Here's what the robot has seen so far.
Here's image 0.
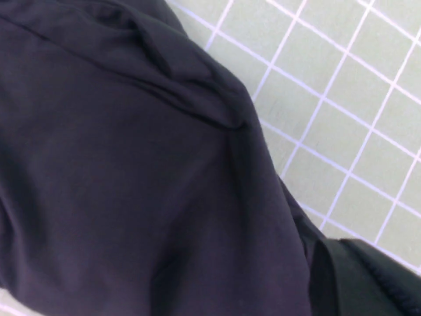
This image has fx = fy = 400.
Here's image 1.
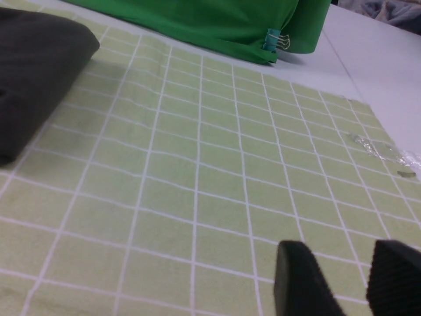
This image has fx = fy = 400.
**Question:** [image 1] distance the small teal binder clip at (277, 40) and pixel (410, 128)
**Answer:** 21.9 centimeters.

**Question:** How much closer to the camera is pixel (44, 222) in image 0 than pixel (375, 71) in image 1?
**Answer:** 44.3 centimeters.

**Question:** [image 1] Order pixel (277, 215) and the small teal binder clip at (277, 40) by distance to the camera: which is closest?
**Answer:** Pixel (277, 215).

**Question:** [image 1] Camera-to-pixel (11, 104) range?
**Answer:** 27.8 centimeters.

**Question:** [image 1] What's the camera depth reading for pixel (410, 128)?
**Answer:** 56.0 centimeters.

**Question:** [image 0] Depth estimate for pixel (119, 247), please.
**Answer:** 27.9 centimeters.

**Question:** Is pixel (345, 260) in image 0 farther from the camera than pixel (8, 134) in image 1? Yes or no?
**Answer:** No.

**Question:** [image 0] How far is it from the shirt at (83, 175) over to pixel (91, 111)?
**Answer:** 4.4 centimeters.

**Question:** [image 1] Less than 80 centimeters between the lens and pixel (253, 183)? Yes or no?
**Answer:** Yes.

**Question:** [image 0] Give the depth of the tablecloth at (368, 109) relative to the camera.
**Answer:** 32.7 centimeters.

